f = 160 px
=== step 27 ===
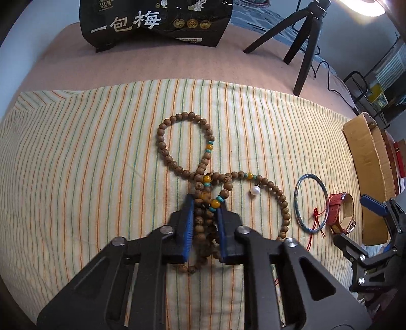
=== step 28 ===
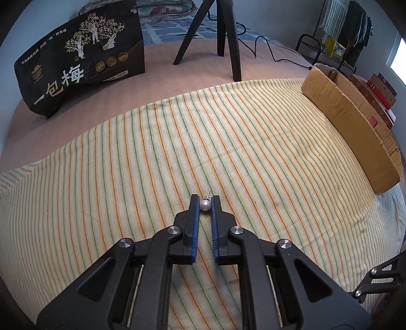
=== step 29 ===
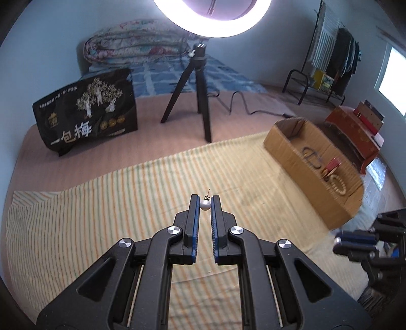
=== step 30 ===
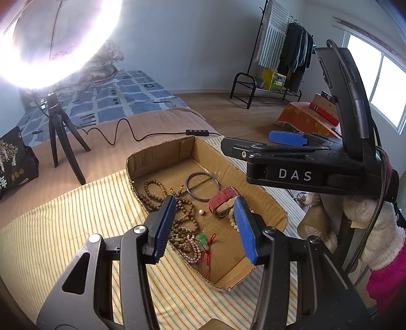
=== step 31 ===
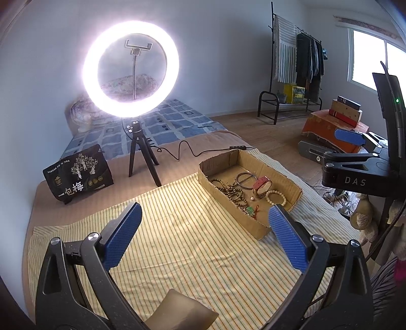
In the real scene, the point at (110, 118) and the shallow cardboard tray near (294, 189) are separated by 48 inches, point to point.
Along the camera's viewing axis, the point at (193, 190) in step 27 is 5 inches out.
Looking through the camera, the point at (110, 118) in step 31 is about 40 inches away.
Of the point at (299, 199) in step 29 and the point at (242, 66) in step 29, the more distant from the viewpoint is the point at (242, 66) in step 29.
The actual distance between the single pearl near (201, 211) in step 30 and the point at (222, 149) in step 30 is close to 6 inches.
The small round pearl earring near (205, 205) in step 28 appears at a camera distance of 5 inches.
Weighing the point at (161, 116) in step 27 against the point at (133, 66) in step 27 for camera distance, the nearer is the point at (161, 116) in step 27.
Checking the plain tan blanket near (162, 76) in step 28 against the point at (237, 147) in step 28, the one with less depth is the point at (237, 147) in step 28.
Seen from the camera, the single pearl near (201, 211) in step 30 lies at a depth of 11 inches.
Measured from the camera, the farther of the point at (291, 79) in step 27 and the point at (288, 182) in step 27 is the point at (291, 79) in step 27.
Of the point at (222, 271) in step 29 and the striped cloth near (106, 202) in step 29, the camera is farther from the striped cloth near (106, 202) in step 29.
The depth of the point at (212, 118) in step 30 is 53 inches.
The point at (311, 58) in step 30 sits 76 inches from the camera.
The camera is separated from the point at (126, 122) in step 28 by 6 inches.
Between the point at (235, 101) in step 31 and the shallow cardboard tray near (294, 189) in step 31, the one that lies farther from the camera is the point at (235, 101) in step 31.
